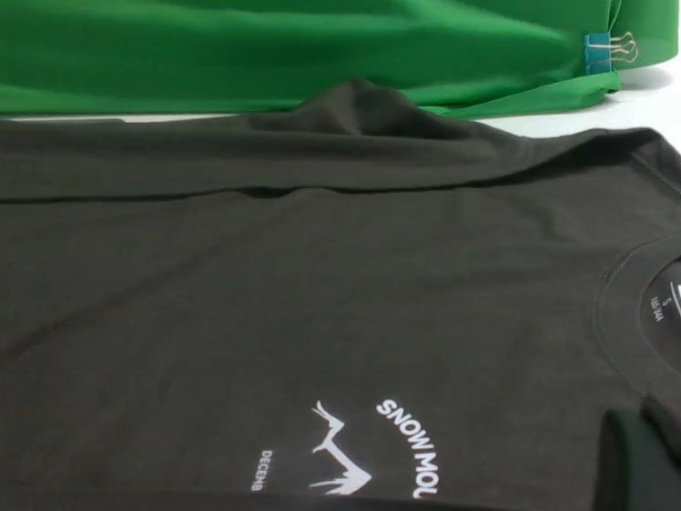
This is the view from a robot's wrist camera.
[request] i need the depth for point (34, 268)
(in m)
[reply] About 0.503 metres from the camera.
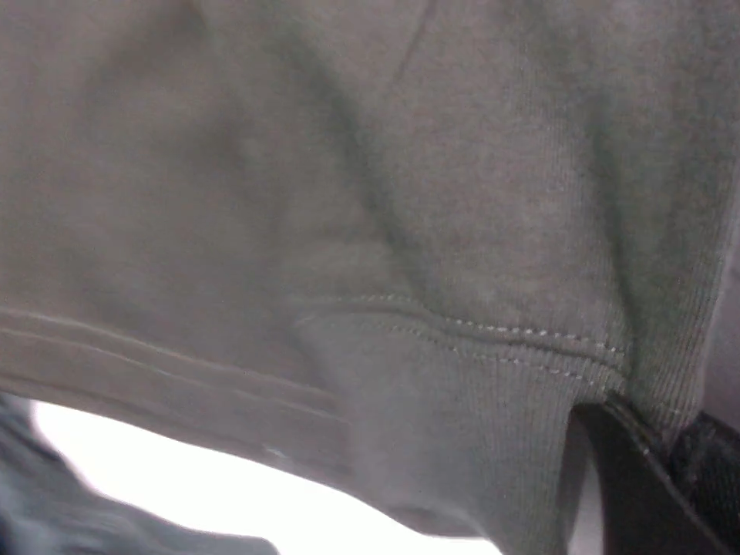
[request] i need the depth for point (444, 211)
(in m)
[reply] About 0.156 metres from the camera.
